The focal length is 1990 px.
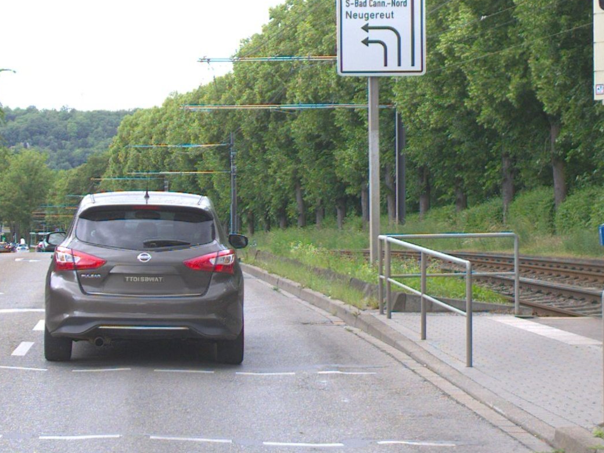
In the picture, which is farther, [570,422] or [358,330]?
[358,330]

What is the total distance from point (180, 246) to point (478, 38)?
4852cm

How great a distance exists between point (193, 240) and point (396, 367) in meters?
2.29

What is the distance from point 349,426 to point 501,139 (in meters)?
58.7

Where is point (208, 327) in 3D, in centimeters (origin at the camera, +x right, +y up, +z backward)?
(-78, -84, -1657)

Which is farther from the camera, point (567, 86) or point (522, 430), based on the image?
point (567, 86)

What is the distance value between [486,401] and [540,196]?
52.7 metres

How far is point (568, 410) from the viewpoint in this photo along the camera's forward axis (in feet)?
47.4

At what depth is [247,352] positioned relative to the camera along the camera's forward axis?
17.0m

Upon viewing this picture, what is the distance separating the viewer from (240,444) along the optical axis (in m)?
12.4

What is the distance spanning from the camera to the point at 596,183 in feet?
212

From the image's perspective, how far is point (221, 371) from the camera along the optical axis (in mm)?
17210

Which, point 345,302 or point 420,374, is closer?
point 420,374

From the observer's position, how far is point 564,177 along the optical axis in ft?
224

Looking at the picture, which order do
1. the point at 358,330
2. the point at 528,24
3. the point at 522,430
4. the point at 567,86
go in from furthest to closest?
the point at 528,24 > the point at 567,86 > the point at 358,330 > the point at 522,430

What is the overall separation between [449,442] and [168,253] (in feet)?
14.7

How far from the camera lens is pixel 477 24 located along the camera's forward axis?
2553 inches

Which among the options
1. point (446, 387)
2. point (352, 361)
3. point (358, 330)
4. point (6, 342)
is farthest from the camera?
point (358, 330)

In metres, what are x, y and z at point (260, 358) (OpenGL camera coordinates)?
(-0.36, -1.12, -17.14)

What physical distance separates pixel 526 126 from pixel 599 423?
184 ft

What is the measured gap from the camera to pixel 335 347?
1946 cm

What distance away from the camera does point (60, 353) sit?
17019 mm

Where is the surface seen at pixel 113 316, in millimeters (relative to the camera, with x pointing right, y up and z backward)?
(-1567, -743, -16481)
